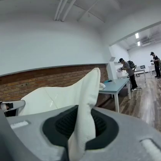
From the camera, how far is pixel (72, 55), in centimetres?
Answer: Depth: 125.3 centimetres.
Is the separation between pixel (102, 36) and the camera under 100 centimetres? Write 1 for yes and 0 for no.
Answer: 0
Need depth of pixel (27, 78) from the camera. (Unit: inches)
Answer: Estimated at 32.9 inches.
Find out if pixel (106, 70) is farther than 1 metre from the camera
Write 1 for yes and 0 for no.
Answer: 1
